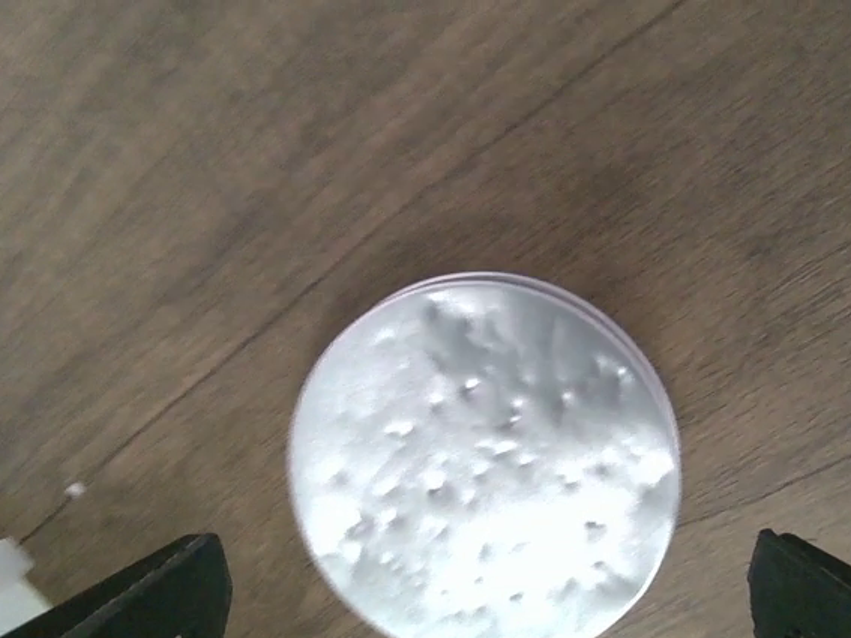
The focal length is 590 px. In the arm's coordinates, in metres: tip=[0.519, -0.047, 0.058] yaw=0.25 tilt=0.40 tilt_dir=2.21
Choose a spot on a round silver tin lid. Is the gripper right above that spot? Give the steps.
Round silver tin lid: pixel (485, 458)
Where the gripper would land: (508, 514)
Offset right in the picture ≈ -0.005 m
Offset up in the picture ≈ 0.013 m
Picture right, in the arm's axes = (cos(yaw), sin(yaw)) = (cos(0.25), sin(0.25)) = (0.969, 0.247)
Picture up, in the arm's axes = (-sin(yaw), cos(yaw)) = (-0.247, 0.969)
Move = offset right * picture right + offset up * picture up = -0.005 * (0.969, 0.247) + 0.013 * (-0.247, 0.969) = (-0.008, 0.011) m
Goal = tip + move = (0.519, -0.047) + (-0.008, 0.011) = (0.511, -0.036) m
Distance to move = sqrt((-0.008)^2 + 0.011^2) = 0.014 m
Lined up (within 0.02 m)? 0.014 < 0.02, so yes
